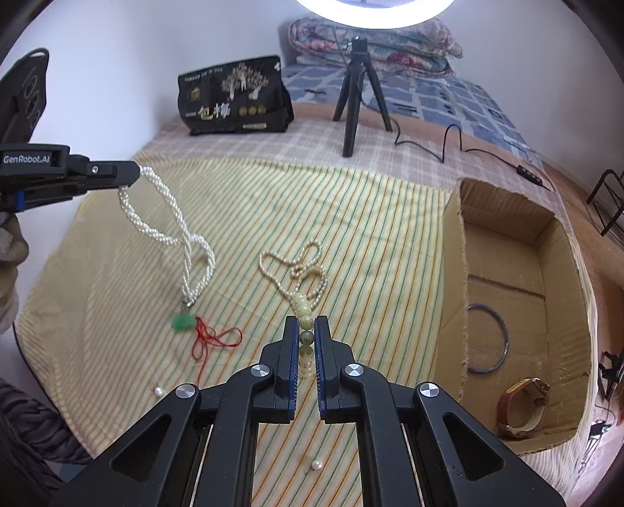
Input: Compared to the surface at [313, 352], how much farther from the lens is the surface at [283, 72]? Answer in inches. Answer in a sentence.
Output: The offset in depth of the surface at [283, 72] relative to the surface at [313, 352] is 26.9 in.
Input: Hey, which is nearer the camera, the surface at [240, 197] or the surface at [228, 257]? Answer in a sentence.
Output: Comparing the surface at [240, 197] with the surface at [228, 257], the nearer to the camera is the surface at [228, 257].
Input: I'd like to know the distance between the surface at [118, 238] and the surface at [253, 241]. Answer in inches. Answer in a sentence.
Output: Going straight from the surface at [118, 238] to the surface at [253, 241] covers 8.8 in.
